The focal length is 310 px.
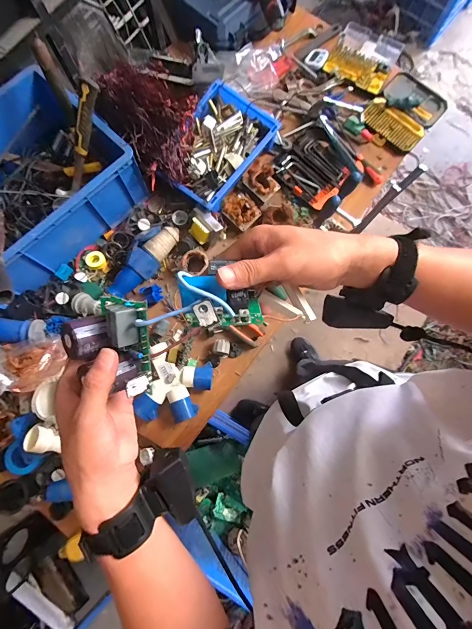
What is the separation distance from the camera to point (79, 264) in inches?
31.87

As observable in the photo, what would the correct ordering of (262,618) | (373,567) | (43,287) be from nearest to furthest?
(373,567) → (262,618) → (43,287)

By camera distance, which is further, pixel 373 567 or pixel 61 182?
pixel 61 182

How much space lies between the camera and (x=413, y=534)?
0.756ft

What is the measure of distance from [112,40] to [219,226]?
3.339ft

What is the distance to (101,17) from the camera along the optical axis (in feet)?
3.729

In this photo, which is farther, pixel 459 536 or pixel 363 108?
pixel 363 108

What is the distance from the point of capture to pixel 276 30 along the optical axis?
91.5cm

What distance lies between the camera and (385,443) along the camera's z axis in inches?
13.36

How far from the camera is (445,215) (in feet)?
5.800

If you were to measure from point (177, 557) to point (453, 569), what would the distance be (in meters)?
0.226

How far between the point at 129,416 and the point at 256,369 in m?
1.238

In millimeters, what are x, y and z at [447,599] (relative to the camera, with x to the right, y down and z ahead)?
(129, 173, 189)

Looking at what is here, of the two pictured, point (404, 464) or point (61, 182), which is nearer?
point (404, 464)

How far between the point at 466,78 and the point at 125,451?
9.502 ft

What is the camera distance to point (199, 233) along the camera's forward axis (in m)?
0.819

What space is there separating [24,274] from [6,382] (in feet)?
0.942

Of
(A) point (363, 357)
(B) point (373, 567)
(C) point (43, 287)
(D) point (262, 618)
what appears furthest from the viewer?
(A) point (363, 357)

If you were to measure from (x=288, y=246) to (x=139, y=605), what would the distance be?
0.319 metres

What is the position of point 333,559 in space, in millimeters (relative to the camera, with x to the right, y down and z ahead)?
(84, 211, 267)

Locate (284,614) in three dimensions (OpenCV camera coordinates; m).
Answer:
(0.045, 0.275, 0.284)

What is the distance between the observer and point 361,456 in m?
0.346

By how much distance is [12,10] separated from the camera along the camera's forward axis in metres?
0.702
